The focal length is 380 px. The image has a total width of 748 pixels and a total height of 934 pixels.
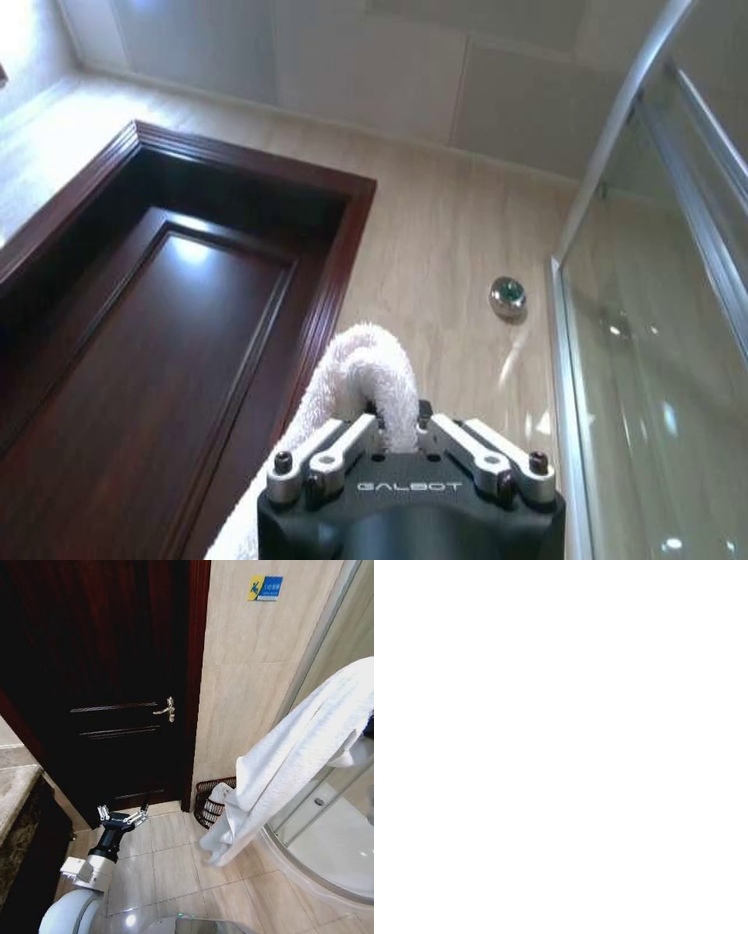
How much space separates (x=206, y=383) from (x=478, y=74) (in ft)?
3.299

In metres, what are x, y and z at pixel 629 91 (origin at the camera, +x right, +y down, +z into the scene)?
(0.494, -0.289, 0.738)

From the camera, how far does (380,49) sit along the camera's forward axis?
3.888 feet

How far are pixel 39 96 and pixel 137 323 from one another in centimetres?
87.6

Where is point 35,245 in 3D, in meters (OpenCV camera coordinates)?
(-0.846, -0.078, 0.932)

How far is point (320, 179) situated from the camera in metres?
1.162

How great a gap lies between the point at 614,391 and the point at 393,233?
60.7 centimetres

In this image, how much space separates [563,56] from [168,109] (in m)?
1.313

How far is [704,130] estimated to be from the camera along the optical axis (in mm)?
560

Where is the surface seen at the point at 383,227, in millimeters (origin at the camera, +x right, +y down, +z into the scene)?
(18, -129, 1095)

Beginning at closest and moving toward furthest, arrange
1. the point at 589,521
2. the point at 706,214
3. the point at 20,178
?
1. the point at 706,214
2. the point at 589,521
3. the point at 20,178

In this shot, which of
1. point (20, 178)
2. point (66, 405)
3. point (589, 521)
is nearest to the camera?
point (589, 521)

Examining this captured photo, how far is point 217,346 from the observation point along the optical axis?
96.0 centimetres

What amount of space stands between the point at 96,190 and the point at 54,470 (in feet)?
1.925

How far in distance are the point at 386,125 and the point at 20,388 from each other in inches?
44.35

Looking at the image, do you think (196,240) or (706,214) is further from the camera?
(196,240)

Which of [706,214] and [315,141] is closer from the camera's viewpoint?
[706,214]

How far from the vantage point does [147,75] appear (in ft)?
4.698

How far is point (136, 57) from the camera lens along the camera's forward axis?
4.613 ft

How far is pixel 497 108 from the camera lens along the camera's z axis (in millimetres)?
1193

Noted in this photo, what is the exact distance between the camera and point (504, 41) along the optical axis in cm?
108.9

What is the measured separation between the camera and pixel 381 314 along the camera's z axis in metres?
0.926

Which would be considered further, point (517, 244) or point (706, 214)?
point (517, 244)
